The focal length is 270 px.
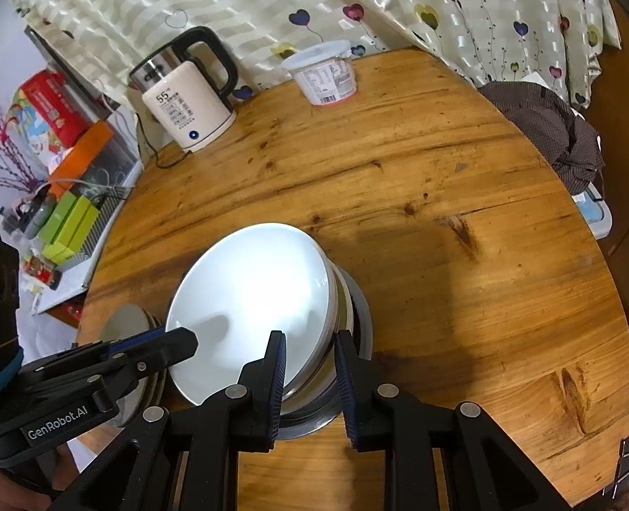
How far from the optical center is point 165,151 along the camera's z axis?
2.070ft

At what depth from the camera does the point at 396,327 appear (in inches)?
7.19

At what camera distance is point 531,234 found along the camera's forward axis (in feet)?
0.56

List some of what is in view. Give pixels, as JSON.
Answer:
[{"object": "dark cloth", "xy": [549, 127]}]

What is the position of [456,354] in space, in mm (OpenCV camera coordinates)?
(95, 64, 155)

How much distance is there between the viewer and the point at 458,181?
0.23 metres

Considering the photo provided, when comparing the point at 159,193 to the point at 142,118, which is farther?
the point at 142,118

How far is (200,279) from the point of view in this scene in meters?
0.17

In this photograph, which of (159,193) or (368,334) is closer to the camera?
(368,334)

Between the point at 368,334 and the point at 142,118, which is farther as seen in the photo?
the point at 142,118

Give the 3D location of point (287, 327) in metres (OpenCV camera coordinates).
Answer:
(-0.016, 0.044, 0.162)

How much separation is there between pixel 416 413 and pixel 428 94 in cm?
40.9

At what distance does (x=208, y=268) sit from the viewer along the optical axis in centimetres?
17.7

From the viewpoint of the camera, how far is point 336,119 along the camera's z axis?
0.36 metres

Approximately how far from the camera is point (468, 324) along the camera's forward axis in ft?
0.53

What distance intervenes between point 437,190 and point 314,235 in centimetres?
12.5

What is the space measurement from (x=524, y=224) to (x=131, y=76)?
652mm

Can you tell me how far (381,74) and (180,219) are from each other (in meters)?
0.43
